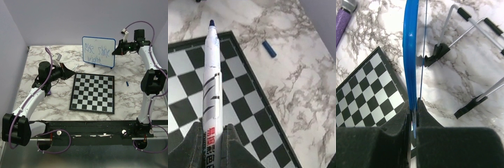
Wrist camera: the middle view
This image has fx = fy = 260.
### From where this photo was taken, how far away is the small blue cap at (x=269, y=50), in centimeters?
58.3 cm

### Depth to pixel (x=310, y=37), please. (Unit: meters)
0.743 m

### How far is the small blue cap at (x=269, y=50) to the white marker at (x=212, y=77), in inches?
18.1 in

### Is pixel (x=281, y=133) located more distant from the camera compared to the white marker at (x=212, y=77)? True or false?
true

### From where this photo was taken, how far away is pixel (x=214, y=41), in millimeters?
144 mm

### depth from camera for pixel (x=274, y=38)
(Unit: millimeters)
624 mm

